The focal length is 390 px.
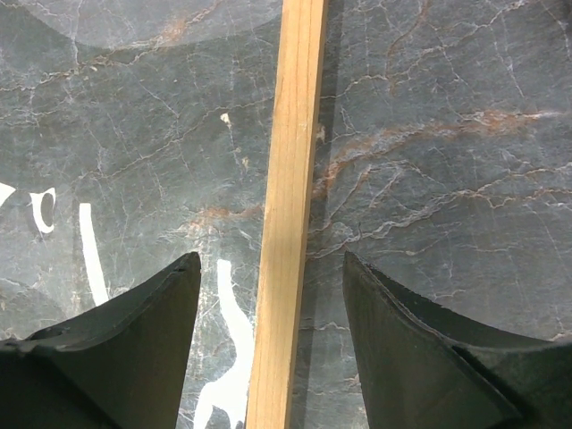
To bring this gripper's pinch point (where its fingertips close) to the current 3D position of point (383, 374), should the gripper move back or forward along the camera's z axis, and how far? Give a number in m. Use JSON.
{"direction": "back", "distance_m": 0.054}

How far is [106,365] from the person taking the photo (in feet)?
0.219

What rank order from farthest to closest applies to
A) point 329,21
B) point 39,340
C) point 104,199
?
point 104,199
point 329,21
point 39,340

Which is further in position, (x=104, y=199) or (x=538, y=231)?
(x=104, y=199)

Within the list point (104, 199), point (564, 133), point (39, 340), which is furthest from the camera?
point (104, 199)

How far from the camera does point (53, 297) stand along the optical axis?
0.720 ft

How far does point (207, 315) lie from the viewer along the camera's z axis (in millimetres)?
199

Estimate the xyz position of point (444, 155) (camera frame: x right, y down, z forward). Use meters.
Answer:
(0.070, -0.026, 0.174)

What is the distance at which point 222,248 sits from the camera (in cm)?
19.7

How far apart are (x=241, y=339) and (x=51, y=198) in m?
0.137

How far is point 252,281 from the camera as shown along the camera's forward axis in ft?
0.634

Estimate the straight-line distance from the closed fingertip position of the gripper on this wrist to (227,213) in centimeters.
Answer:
5.6

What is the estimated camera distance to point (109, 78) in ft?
0.689

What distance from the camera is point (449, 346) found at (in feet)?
0.207

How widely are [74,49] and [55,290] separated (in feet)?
0.456

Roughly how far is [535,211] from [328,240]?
0.089 metres

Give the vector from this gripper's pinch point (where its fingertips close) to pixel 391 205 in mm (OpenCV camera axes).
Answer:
(55, -22, 30)

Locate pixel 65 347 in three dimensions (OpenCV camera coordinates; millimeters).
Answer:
(-35, 21, 59)

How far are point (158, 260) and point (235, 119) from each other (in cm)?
8.5

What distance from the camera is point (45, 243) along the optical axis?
0.220m

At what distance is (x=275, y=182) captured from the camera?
0.179m

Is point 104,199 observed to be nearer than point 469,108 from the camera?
No

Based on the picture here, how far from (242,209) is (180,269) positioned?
0.077 meters

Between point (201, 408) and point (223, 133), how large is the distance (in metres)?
0.144

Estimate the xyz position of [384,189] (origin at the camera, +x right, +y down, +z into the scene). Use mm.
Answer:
(45, -12, 179)

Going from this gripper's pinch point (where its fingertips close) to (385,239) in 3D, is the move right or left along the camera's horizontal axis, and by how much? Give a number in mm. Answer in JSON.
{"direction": "right", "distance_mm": 52}

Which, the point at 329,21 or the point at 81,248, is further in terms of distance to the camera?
the point at 81,248
